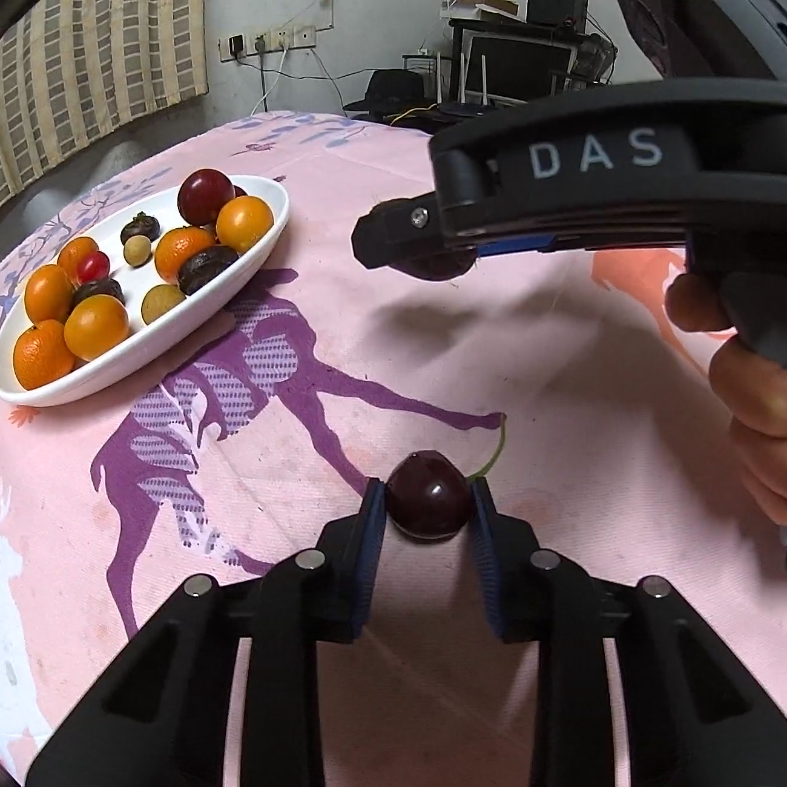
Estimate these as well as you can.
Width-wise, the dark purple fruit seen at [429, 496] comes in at 0.028m.
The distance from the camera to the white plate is 0.128m.
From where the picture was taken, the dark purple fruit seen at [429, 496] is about 0.107m away.
